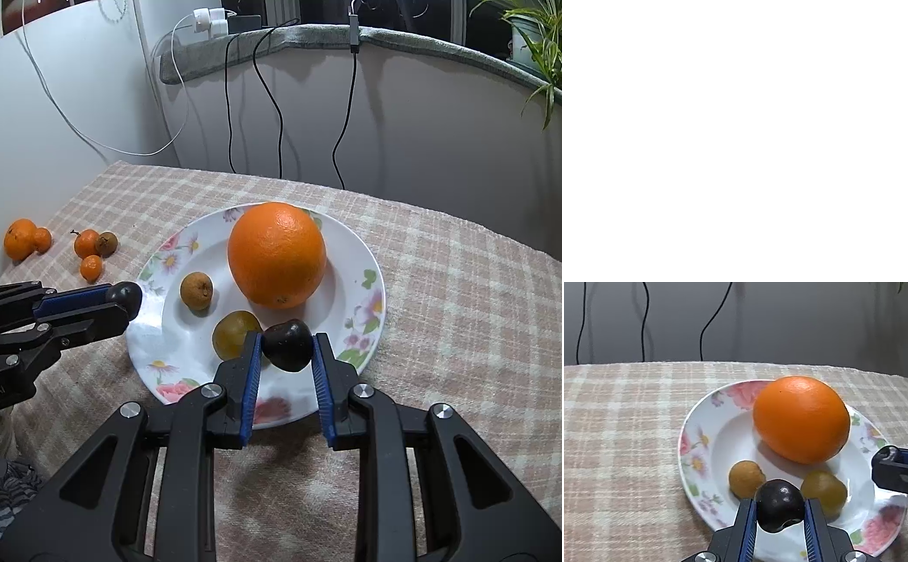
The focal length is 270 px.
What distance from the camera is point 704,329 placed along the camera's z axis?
0.48m

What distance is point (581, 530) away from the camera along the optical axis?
151mm

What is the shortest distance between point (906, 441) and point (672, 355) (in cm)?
42.2

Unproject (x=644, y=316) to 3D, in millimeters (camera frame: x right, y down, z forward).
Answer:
(-167, -184, 439)

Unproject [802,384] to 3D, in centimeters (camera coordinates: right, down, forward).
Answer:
(4.8, -2.8, 19.5)

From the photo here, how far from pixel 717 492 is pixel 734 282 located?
0.39m

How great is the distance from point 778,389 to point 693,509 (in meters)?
0.11

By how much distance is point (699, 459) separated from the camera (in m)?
0.18

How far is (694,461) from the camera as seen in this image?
17.7 cm

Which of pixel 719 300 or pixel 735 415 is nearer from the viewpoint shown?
pixel 735 415

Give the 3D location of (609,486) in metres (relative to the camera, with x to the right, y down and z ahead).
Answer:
(-0.094, 0.045, 0.181)

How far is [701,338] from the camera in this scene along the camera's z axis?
49.1 cm

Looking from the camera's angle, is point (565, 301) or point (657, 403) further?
point (565, 301)

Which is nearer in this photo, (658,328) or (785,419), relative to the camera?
(785,419)

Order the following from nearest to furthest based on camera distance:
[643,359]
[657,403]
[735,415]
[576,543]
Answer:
1. [576,543]
2. [735,415]
3. [657,403]
4. [643,359]

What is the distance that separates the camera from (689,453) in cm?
17.8

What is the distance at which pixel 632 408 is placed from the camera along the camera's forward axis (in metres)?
0.24

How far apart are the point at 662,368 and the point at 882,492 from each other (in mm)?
255

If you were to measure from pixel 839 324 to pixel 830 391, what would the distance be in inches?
16.10

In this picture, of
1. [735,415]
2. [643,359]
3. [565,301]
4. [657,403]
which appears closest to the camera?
[735,415]

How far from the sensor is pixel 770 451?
225mm

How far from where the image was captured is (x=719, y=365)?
1.052ft

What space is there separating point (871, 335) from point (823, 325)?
0.14 m
